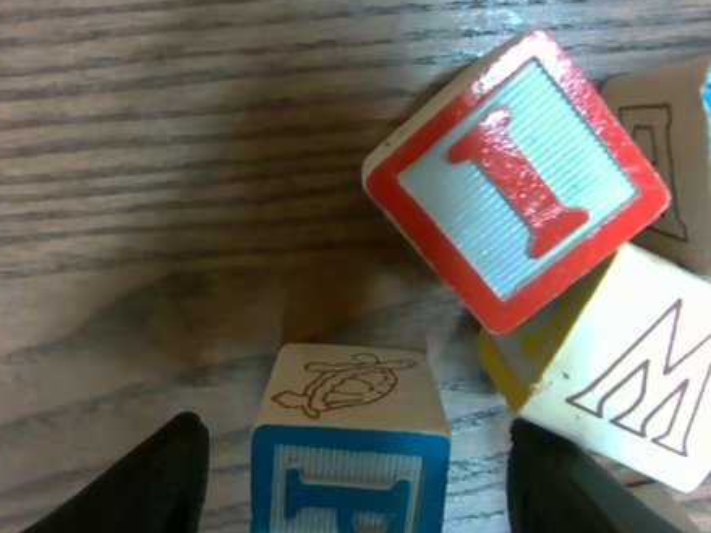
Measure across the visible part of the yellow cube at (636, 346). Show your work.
True size ≈ 3.0 cm
Endpoints: (585, 449), (677, 267)
Size in the image = √((677 − 585)² + (449 − 267)²) = 204 px
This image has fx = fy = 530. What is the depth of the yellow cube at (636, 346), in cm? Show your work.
Depth = focal length × true size / size in the image = 530 × 3.0 / 204 = 7.8 cm
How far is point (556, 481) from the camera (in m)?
0.073
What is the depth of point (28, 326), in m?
0.109
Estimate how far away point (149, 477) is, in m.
0.071
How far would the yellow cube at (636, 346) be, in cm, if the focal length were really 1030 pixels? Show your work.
Depth = focal length × true size / size in the image = 1030 × 3.0 / 204 = 15.1 cm
